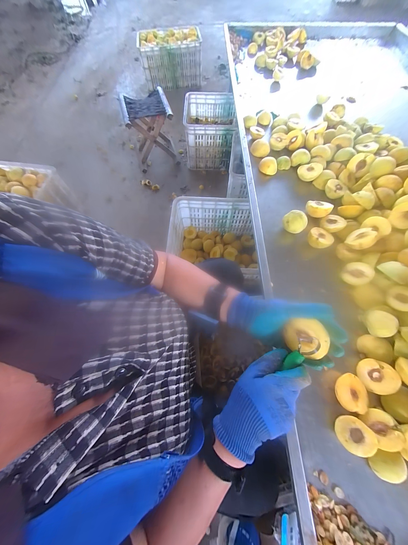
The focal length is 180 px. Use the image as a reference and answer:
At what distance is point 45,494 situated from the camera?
12.8 centimetres

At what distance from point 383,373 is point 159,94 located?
5.279 ft

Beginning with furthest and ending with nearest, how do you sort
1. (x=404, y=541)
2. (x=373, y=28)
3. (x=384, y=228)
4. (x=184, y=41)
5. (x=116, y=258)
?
(x=184, y=41) → (x=373, y=28) → (x=384, y=228) → (x=404, y=541) → (x=116, y=258)

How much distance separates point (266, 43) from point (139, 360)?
6.134ft

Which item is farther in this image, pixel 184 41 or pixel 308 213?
pixel 184 41

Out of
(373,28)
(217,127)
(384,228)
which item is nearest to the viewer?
(384,228)

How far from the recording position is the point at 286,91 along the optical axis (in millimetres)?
1011

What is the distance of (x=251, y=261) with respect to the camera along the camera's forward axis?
979 millimetres

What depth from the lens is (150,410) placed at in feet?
0.73

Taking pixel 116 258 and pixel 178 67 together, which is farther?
pixel 178 67

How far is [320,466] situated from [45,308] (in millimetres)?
574

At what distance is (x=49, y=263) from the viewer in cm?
16.5

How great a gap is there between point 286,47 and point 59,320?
176.9 centimetres

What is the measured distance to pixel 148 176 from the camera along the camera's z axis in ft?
4.04

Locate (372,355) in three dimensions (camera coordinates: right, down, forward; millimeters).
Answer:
(399, 196, 421)

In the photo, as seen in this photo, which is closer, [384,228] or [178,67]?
[384,228]

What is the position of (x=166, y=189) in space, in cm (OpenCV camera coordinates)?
(-25.2, -55.4, 118.6)

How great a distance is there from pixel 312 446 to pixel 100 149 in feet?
6.56

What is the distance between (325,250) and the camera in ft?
1.81

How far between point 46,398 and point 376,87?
71.76 inches

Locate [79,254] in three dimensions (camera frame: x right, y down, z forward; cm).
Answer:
(-13.8, -2.0, 19.7)

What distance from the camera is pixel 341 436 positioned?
0.36m

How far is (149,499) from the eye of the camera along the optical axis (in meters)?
0.19
